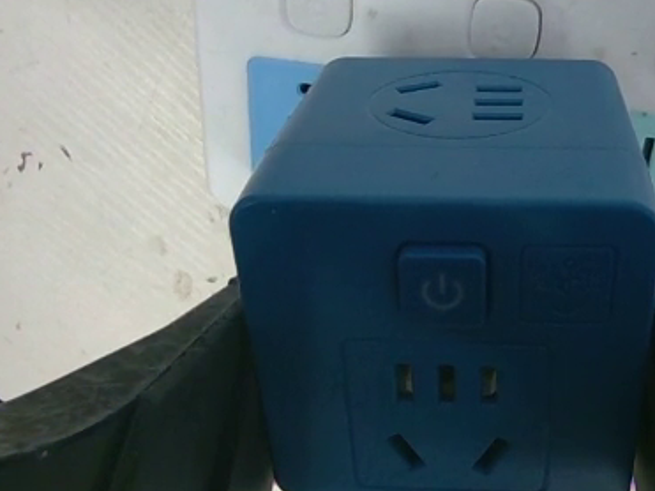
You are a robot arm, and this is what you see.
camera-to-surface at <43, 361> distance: 31 centimetres
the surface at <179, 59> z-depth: 22 centimetres
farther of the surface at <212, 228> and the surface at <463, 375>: the surface at <212, 228>
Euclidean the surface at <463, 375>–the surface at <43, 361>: 24 centimetres
